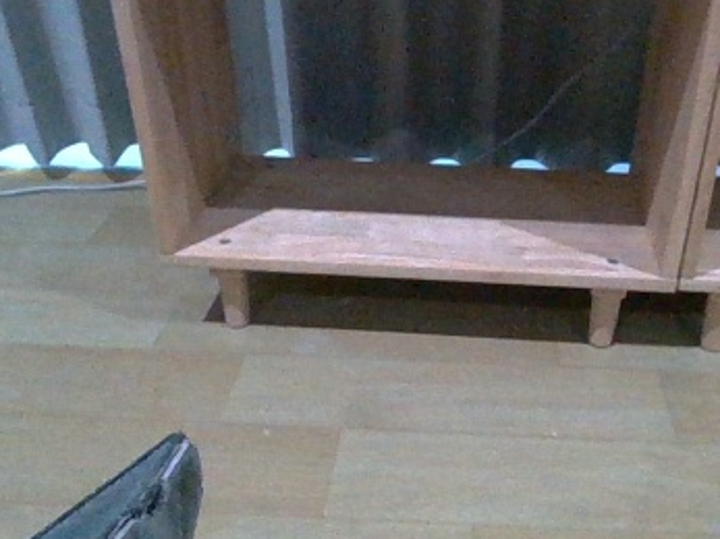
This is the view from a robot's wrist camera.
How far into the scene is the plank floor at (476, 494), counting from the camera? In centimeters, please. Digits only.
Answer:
81.3
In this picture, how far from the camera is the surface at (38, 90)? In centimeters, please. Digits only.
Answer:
132.0
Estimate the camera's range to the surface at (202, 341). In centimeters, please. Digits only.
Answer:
105.6
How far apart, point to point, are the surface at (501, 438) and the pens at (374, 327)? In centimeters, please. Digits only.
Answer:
Pens not visible
